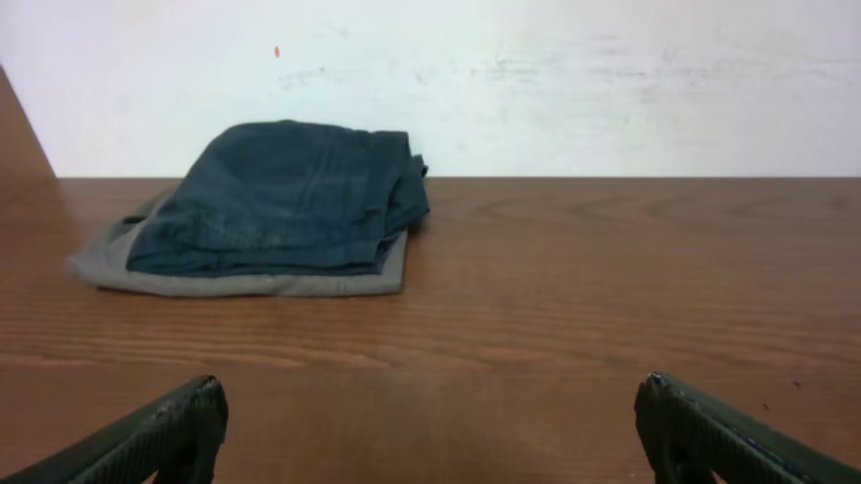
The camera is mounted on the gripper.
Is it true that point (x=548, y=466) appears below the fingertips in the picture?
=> yes
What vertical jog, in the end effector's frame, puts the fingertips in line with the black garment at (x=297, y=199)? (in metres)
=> 0.086 down
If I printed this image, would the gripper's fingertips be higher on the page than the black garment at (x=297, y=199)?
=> no
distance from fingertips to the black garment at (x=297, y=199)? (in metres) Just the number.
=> 0.389
